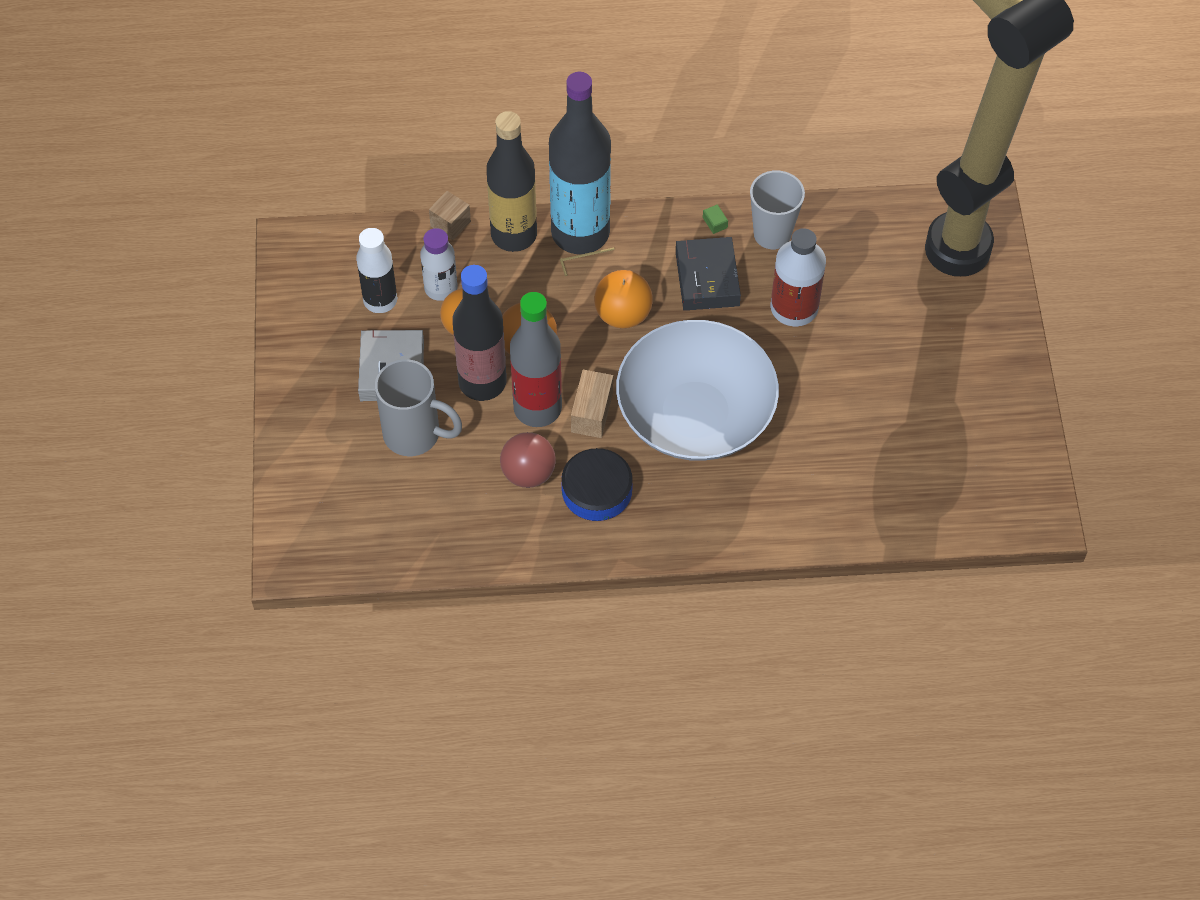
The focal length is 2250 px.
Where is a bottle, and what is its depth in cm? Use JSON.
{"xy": [535, 365], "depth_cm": 263.6}
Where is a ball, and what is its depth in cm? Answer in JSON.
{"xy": [527, 460], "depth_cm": 266.3}
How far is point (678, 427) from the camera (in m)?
2.754
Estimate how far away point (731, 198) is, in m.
2.930
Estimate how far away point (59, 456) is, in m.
3.556
